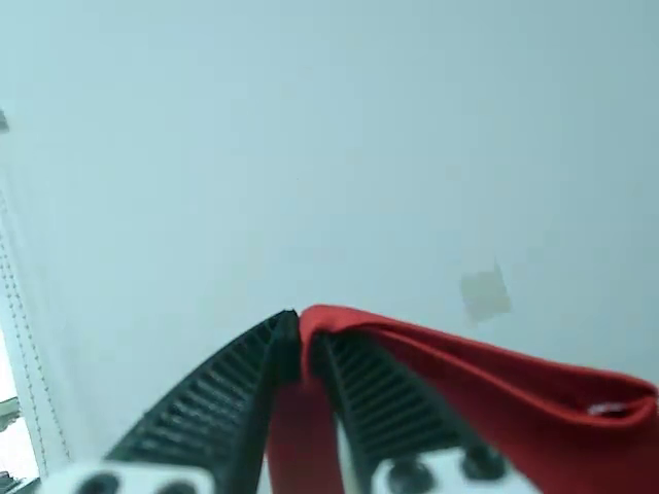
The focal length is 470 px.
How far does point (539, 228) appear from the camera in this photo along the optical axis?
57.3 cm

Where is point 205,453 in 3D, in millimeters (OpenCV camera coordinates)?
(-20, 37, 83)

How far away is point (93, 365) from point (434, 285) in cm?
38.1

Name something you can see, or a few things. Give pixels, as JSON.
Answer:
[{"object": "red shirt", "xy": [495, 413]}]

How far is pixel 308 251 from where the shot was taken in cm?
54.4

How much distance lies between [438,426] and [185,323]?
45.6 centimetres

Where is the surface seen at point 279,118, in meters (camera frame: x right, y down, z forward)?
(-0.048, -0.149, 0.559)

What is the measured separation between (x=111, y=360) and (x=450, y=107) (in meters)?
0.48

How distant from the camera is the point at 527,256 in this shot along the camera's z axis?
1.875 ft

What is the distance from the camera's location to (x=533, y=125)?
23.17 inches

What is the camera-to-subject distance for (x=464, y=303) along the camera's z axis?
557 millimetres

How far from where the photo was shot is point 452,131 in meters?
0.58

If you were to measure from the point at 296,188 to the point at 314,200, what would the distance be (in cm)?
2.5

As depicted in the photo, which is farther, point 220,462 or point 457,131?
point 457,131

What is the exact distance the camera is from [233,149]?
54.3 centimetres

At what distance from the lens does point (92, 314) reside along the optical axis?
0.49m

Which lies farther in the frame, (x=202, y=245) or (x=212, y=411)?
(x=202, y=245)
